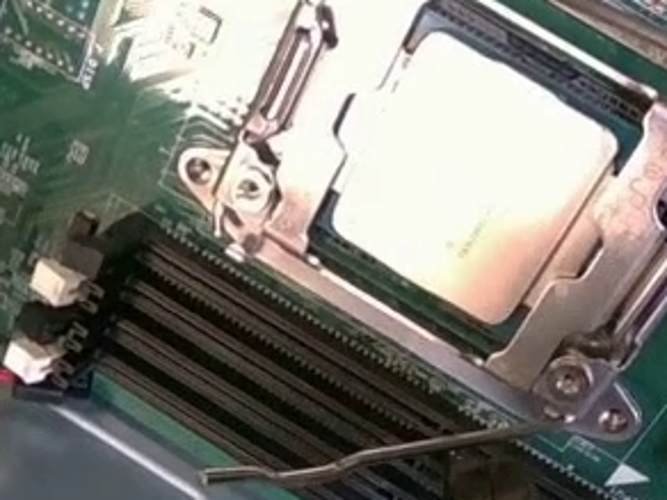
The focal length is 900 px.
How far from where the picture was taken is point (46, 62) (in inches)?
7.30

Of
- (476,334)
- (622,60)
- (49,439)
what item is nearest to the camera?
(622,60)

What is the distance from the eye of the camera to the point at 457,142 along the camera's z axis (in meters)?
0.155

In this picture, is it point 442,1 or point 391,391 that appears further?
point 391,391

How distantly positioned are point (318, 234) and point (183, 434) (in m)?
0.061

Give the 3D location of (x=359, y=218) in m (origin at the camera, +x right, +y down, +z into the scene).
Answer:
(0.005, -0.006, 0.166)

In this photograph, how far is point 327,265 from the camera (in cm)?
17.5

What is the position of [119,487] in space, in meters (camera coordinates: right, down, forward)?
(-0.045, 0.050, 0.194)

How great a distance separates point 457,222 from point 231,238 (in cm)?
4.7

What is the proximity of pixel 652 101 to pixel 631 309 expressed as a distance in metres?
0.037

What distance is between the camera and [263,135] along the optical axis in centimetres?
17.0

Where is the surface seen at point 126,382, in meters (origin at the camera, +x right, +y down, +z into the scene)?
(-0.044, 0.029, 0.200)

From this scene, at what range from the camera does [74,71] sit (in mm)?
184

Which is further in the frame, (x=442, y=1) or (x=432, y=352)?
(x=432, y=352)

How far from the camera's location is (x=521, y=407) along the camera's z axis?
174mm

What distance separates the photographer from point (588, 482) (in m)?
0.177

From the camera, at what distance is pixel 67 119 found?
7.42 inches

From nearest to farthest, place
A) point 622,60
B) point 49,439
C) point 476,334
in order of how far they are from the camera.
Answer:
point 622,60, point 476,334, point 49,439

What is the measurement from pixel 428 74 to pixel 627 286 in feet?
0.167

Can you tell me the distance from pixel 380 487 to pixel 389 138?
0.076 meters

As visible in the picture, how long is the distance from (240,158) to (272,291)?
0.029 metres

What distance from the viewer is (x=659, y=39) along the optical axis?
0.471ft

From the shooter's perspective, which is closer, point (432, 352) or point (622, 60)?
point (622, 60)
